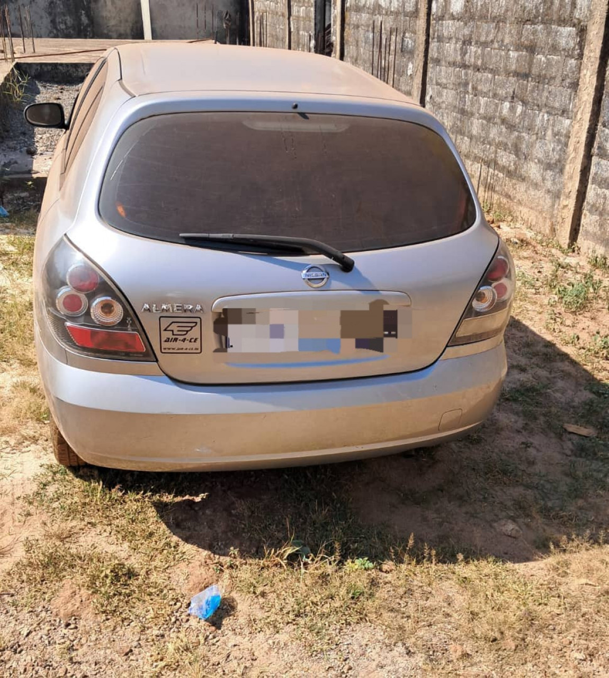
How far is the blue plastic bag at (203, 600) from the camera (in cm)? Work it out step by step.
Endpoints: (189, 613), (220, 592)
Actual size ≈ 13.1 cm
Apparent size = sqrt((220 - 189)^2 + (613 - 592)^2) = 37 px
Focal length ≈ 720 px
Depth = focal length * actual size / apparent size = 720 * 13.1 / 37 = 254.9 cm
